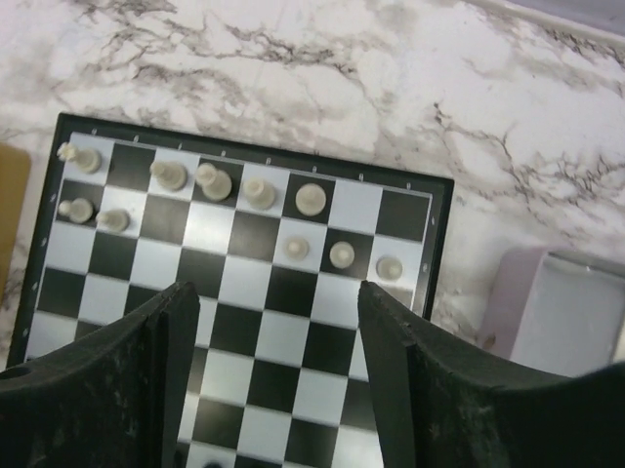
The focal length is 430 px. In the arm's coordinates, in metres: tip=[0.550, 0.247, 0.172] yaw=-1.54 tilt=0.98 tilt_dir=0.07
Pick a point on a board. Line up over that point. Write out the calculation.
Board: pixel (278, 407)
Going straight down, the gripper lands at: (296, 285)
Offset right in the image ~ -0.013 m
Offset up in the image ~ -0.081 m
Image right, in the arm's axes = (cos(yaw), sin(yaw)) = (cos(-1.54), sin(-1.54)) = (0.031, -1.000)
Image up, in the arm's axes = (-sin(yaw), cos(yaw)) = (1.000, 0.031)
Move = offset right * image right + offset up * image up = -0.013 * (0.031, -1.000) + (-0.081) * (1.000, 0.031) = (-0.081, 0.010) m
New position = tip + move = (0.550, 0.247) + (-0.081, 0.010) = (0.469, 0.257) m
Distance to move = sqrt((-0.081)**2 + 0.010**2) = 0.082 m
Lined up to begin with (within 0.02 m)? 0.082 >= 0.02, so no
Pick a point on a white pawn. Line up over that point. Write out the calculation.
White pawn: pixel (86, 158)
Going straight down, the gripper lands at: (296, 285)
Offset right in the image ~ -0.144 m
Offset up in the image ~ 0.088 m
Image right, in the arm's axes = (cos(yaw), sin(yaw)) = (cos(-1.54), sin(-1.54)) = (0.031, -1.000)
Image up, in the arm's axes = (-sin(yaw), cos(yaw)) = (1.000, 0.031)
Move = offset right * image right + offset up * image up = -0.144 * (0.031, -1.000) + 0.088 * (1.000, 0.031) = (0.084, 0.147) m
New position = tip + move = (0.550, 0.247) + (0.084, 0.147) = (0.634, 0.394) m
Distance to move = sqrt(0.084**2 + 0.147**2) = 0.169 m
Lined up to begin with (within 0.02 m)? 0.169 >= 0.02, so no
